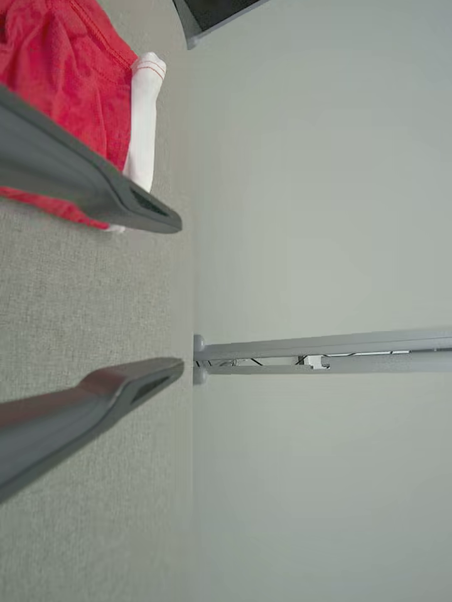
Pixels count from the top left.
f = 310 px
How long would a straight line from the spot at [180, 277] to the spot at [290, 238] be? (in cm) ~36.6 cm
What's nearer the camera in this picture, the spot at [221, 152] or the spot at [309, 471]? The spot at [309, 471]
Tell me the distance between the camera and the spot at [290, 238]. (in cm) ~68.8 cm
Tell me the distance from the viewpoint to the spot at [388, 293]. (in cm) ~59.0 cm
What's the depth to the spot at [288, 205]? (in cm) ~70.8 cm
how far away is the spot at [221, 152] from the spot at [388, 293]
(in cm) ~54.5 cm
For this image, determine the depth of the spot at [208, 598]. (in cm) ~59.6 cm
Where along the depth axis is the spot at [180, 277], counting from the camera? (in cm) ~40.1 cm
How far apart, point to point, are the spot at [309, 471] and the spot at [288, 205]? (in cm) ~53.9 cm
